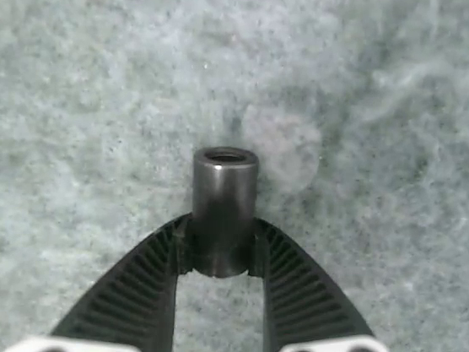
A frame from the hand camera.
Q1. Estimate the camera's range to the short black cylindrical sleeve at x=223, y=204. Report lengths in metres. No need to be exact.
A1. ~0.11 m

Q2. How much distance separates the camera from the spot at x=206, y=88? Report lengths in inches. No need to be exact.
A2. ~5 in

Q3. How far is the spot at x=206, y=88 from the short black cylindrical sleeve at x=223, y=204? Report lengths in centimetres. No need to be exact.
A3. ~4 cm

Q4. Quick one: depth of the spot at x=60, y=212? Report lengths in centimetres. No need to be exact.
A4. ~13 cm

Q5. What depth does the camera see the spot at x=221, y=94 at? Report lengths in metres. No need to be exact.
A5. ~0.13 m

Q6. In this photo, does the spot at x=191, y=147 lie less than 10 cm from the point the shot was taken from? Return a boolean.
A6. false

